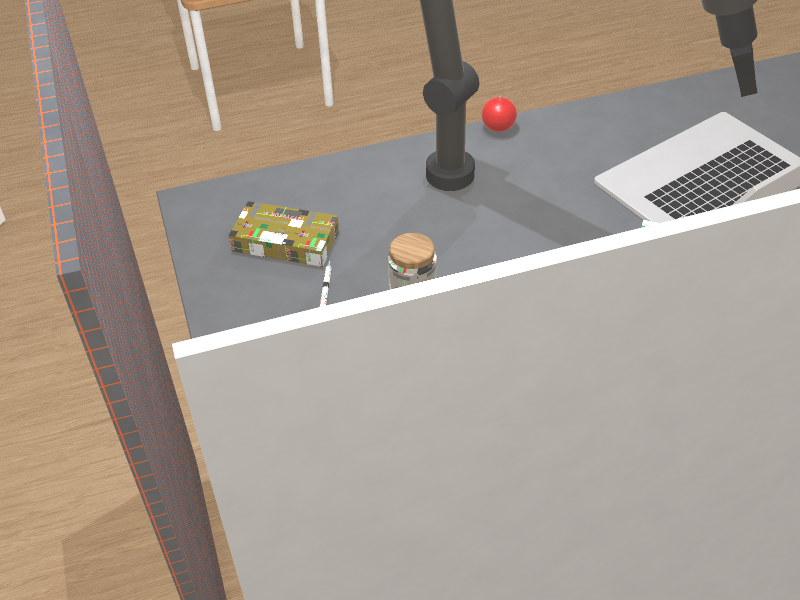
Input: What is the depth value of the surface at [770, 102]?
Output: about 1.91 m
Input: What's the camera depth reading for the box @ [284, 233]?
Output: about 1.63 m
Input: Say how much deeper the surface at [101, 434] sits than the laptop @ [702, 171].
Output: about 0.66 m
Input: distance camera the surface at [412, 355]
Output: about 1.03 m
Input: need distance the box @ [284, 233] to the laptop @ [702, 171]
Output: about 0.73 m
